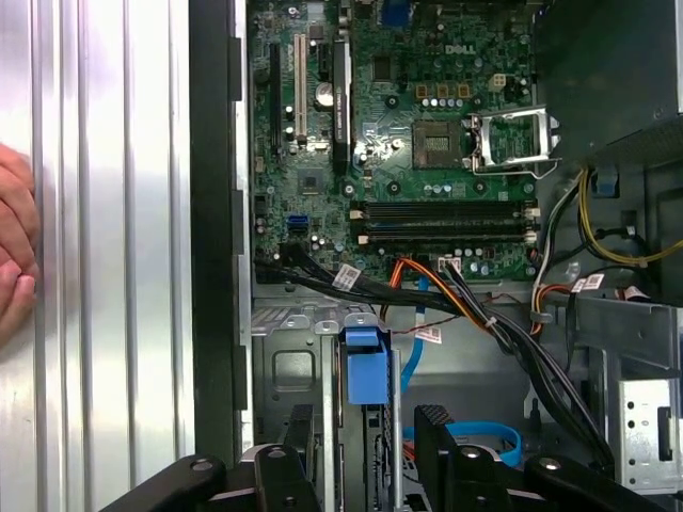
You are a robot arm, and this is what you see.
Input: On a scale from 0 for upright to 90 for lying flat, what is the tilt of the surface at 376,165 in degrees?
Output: 88
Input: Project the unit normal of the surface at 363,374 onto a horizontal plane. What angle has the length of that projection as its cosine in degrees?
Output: 89
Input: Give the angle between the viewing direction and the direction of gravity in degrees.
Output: 3
